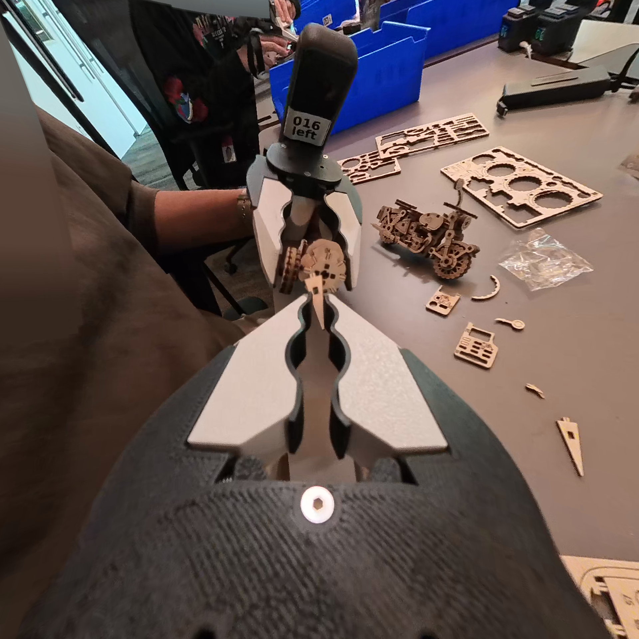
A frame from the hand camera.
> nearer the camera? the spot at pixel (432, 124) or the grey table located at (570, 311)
The grey table located at (570, 311).
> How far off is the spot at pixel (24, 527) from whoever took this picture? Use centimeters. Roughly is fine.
14 cm.
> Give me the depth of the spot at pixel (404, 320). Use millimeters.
263 mm.
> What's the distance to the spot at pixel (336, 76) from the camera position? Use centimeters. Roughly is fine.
20 cm.
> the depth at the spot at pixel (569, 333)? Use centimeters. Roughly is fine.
22 cm.
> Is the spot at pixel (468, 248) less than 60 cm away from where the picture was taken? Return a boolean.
True
